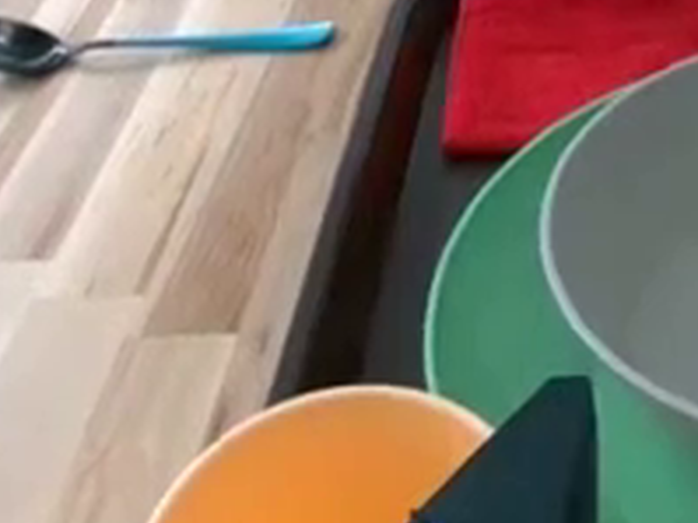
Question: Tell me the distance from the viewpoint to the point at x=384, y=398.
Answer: 0.263 m

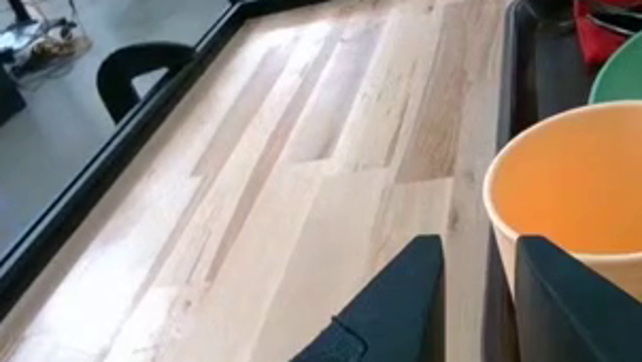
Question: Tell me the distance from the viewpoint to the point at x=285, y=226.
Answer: 0.418 m

